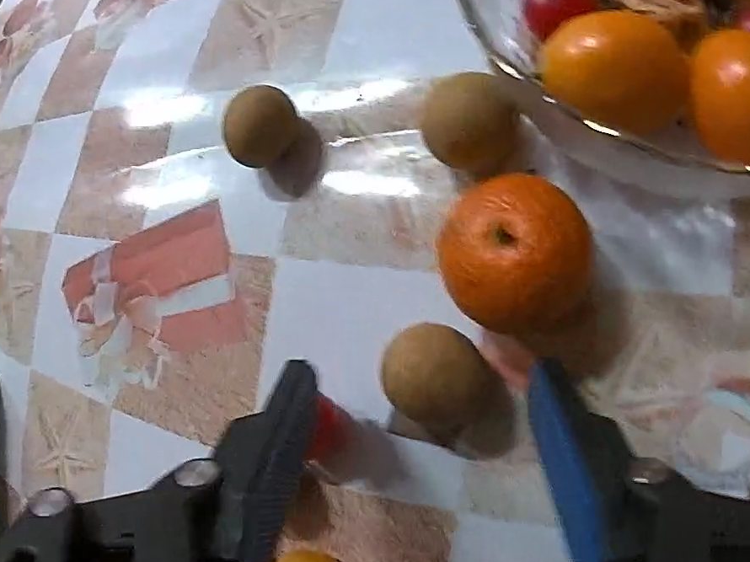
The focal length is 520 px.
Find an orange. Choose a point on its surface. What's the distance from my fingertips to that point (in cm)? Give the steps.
Where the fingertips would meet: pixel (424, 387), depth ~ 12.9 cm
Orange: pixel (516, 252), depth ~ 10.7 cm
Ahead = object depth - fingertip depth = 10.7 - 12.9 = -2.2 cm
Right of the fingertips ~ 1.9 cm
Down from the fingertips ~ -3.5 cm
Total distance = sqrt(ahead**2 + right**2 + down**2) = sqrt((-2.2)**2 + 1.9**2 + (-3.5)**2) = 4.5 cm
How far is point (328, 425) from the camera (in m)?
0.129
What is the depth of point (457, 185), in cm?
14.8
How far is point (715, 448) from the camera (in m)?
0.109
